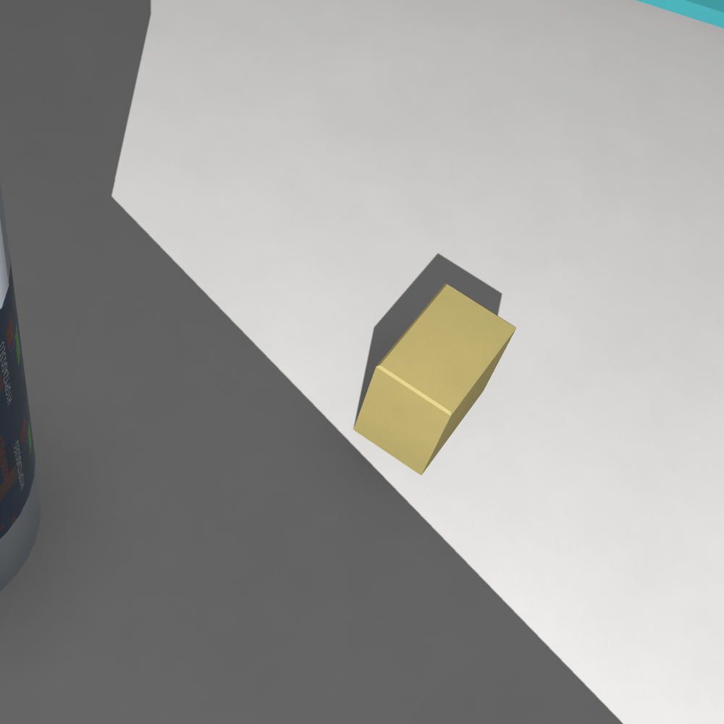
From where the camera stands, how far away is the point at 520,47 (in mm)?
647

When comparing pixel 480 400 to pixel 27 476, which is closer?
pixel 27 476

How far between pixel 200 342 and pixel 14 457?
0.145 metres

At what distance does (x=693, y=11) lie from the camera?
691 mm

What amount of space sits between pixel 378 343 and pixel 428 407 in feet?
0.262

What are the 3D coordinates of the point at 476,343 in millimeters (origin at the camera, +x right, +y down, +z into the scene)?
(47, -8, 452)

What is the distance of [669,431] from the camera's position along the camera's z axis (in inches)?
20.14

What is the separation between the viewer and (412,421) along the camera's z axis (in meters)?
0.448

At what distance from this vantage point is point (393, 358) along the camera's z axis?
0.440 meters

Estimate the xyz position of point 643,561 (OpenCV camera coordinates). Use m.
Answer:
(0.121, 0.086, 0.471)

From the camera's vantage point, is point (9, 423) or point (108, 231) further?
point (108, 231)

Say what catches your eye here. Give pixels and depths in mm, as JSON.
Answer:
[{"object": "block", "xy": [432, 378], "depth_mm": 438}]

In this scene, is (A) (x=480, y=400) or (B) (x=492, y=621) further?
(A) (x=480, y=400)

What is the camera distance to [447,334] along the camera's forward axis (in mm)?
451

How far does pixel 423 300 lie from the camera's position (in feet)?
1.731

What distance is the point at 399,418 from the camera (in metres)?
0.452

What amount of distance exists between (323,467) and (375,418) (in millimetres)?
31

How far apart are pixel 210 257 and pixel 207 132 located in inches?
3.24
